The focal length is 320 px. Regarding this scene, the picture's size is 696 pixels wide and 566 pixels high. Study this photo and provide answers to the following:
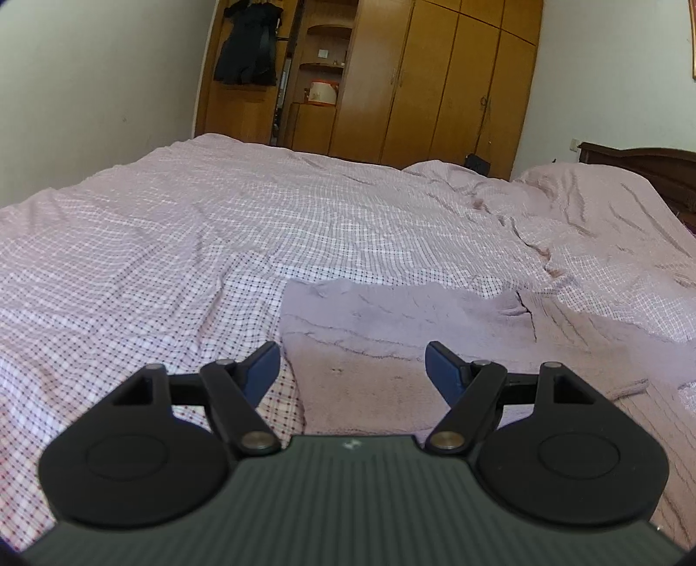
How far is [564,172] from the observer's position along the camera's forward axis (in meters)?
1.172

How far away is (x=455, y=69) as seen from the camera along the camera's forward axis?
234.7 centimetres

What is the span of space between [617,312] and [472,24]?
2.974m

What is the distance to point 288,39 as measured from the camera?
264.5cm

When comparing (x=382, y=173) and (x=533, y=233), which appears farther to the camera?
(x=382, y=173)

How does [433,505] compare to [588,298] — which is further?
[588,298]

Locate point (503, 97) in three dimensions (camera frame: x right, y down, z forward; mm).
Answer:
(1379, -1644, 2381)

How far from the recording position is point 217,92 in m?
2.893

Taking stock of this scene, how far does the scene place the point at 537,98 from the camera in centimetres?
220.7

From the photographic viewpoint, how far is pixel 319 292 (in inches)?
12.25

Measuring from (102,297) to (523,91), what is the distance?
3252 mm

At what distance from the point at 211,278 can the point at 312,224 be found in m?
0.238

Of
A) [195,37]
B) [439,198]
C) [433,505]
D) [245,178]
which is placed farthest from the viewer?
[195,37]

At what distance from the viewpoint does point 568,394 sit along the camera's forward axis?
76 mm

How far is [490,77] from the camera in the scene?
2.321 metres

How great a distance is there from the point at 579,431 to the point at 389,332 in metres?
0.229

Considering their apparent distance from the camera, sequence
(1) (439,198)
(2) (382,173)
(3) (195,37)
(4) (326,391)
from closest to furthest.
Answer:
(4) (326,391) < (1) (439,198) < (2) (382,173) < (3) (195,37)

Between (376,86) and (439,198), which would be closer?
(439,198)

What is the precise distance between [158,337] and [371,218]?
46.1 centimetres

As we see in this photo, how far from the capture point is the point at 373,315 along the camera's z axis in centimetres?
30.1

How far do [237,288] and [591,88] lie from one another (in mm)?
2578

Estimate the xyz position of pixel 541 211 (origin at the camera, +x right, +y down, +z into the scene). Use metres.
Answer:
(0.729, -0.256, 1.074)

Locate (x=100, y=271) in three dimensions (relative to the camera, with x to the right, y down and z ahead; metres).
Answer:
(-0.249, -0.006, 0.248)
